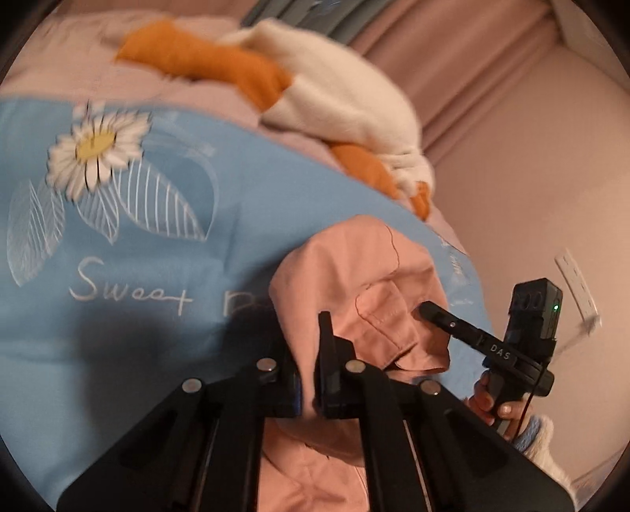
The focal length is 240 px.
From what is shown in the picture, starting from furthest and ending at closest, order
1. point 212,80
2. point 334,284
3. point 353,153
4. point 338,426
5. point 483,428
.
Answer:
point 353,153 → point 212,80 → point 334,284 → point 338,426 → point 483,428

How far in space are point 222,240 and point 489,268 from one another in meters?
1.140

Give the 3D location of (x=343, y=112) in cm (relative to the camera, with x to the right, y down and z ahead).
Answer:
(3.6, -18.0, 25.7)

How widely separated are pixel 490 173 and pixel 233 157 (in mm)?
1229

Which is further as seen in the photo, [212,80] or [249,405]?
[212,80]

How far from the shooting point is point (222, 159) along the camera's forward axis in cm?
13.4

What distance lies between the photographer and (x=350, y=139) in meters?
0.296

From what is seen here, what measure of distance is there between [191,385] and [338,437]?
64mm

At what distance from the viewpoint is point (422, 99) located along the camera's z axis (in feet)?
2.688

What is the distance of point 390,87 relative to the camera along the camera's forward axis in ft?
1.055

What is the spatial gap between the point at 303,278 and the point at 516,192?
1197 millimetres

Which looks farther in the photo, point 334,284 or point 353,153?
point 353,153

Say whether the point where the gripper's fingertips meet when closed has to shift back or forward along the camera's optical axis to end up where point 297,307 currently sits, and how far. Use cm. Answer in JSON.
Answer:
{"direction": "back", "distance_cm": 3.0}

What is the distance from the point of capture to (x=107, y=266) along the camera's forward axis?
0.091 m

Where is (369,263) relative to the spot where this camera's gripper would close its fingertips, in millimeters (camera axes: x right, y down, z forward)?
(30, -33, 1)

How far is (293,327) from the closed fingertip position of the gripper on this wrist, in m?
0.037

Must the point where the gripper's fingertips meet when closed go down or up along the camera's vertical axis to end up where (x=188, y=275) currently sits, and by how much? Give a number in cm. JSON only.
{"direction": "up", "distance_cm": 2.7}

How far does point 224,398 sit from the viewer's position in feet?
0.228

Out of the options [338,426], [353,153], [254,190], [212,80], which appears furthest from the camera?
[353,153]

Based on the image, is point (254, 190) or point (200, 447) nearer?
point (200, 447)

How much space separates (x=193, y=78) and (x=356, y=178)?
236 millimetres

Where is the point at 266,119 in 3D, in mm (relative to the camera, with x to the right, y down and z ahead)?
(-50, -151, 227)

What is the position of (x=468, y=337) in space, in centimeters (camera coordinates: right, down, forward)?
(12.5, 6.3, 16.1)

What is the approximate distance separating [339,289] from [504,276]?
1.095 m

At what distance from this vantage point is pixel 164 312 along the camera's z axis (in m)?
0.110

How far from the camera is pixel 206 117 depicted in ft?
0.477

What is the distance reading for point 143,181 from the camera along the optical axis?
0.098 meters
